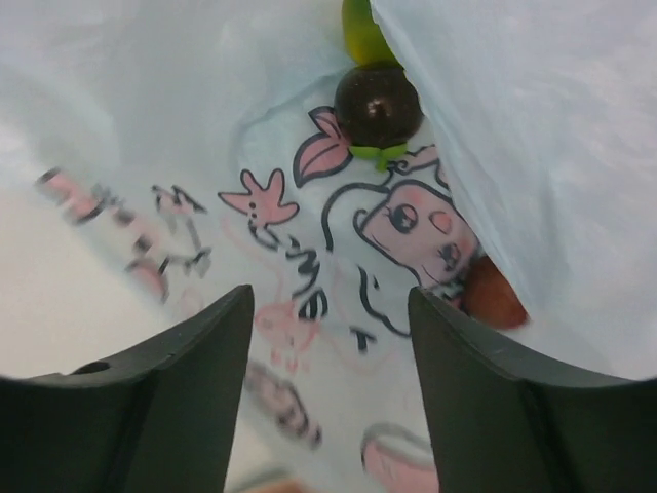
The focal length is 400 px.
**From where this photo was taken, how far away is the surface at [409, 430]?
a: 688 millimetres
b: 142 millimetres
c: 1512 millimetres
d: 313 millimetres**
d

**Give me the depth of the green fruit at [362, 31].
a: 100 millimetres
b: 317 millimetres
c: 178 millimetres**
b

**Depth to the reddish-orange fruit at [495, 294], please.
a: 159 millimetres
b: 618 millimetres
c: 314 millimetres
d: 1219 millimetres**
c

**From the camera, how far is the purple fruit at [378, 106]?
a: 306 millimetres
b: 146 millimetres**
a

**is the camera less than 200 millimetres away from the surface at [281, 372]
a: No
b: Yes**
a

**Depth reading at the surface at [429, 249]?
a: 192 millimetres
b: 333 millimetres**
b

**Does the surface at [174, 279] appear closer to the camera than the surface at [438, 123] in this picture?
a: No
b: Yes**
b

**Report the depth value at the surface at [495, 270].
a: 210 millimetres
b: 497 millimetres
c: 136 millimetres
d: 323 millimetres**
d

